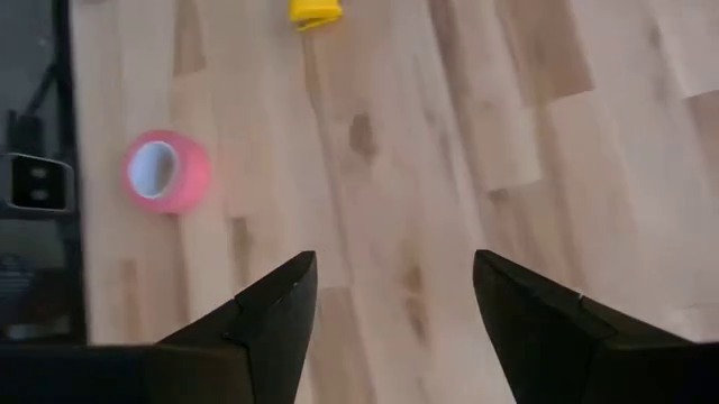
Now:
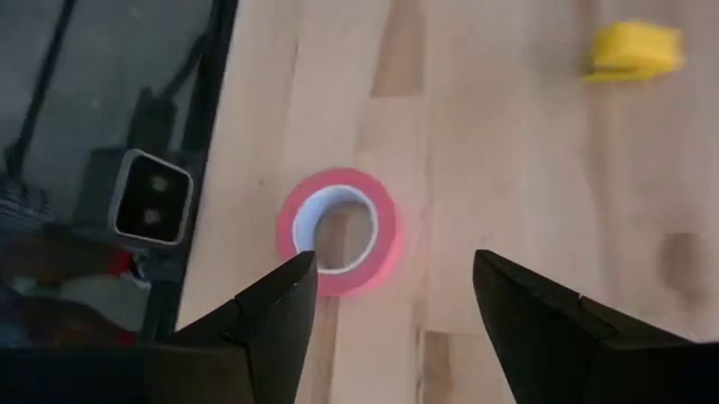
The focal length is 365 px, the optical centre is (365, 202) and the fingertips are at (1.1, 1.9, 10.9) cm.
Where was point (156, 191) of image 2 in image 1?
[38, 177]
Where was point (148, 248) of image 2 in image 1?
[48, 217]
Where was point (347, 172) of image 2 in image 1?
[161, 132]
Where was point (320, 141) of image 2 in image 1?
[150, 116]
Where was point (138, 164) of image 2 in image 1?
[18, 162]
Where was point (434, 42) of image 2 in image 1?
[207, 27]
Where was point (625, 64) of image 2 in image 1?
[310, 16]
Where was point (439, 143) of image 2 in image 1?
[221, 98]
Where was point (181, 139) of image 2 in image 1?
[55, 140]
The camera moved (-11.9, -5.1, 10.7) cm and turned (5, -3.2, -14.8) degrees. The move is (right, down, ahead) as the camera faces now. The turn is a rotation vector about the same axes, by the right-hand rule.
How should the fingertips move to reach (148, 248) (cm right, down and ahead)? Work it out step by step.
Match in image 1: (48, 217)
Lens distortion: small
Corrected for the turn = (48, 217) rotated by (-5, 3.2, 14.8) degrees = (85, 172)
Shift in y = 172 - 248 = -76 px
Pixels from centre = 172 - 202 = -30 px
Depth = (focal length * move down - pixels from centre * move ahead) / shift = (365 * (-5.1) - (-30) * 10.7) / (-76) = (-1861.5 - (-321)) / (-76) = -1540.5 / (-76) = 20.3 cm
Right of the camera = (x - centre x) * depth / focal length = (148 - 365) * 20.3 / 365 = -12.1 cm
Down from the camera = (y - centre y) * depth / focal length = (248 - 202) * 20.3 / 365 = 2.6 cm
Offset = (right, down, depth) - fingertips = (-12.1, 2.6, 20.3) - (1.1, 1.9, 10.9) = (-13.2, 0.7, 9.4) cm
Between the fingers? no
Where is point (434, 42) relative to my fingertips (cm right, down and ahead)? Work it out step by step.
Match in image 1: (207, 27)
Lens distortion: small
Corrected for the turn = (207, 27) rotated by (-5, 3.2, 14.8) degrees = (279, 38)
Shift in x = 279 - 434 = -155 px
Pixels from centre = 279 - 365 = -86 px
Depth = (focal length * move right - pixels from centre * move ahead) / shift = (365 * (-11.9) - (-86) * 10.7) / (-155) = (-4343.5 - (-920.2)) / (-155) = -3423.3 / (-155) = 22.1 cm
Right of the camera = (x - centre x) * depth / focal length = (434 - 365) * 22.1 / 365 = 4.2 cm
Down from the camera = (y - centre y) * depth / focal length = (42 - 202) * 22.1 / 365 = -9.7 cm
Offset = (right, down, depth) - fingertips = (4.2, -9.7, 22.1) - (1.1, 1.9, 10.9) = (3.1, -11.6, 11.2) cm
Between the fingers? no
